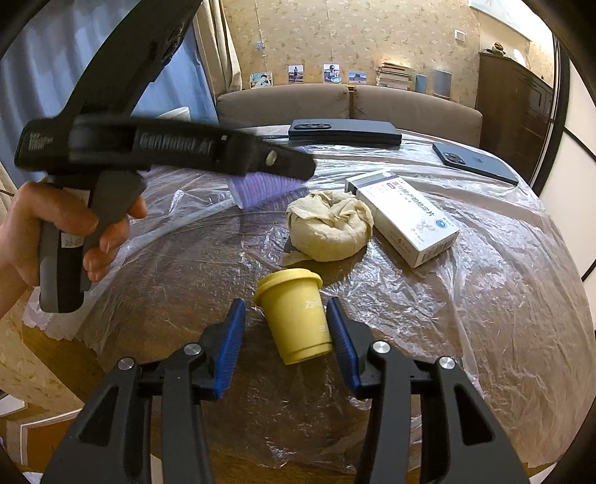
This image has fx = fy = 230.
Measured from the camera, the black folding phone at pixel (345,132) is 10.1 inches away.
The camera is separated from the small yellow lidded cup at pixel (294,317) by 3.9 inches.
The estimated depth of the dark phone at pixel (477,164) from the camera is 8.5 inches.
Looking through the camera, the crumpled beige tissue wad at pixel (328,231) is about 5.4 inches away.
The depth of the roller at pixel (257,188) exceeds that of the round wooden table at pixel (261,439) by 3.8 inches.
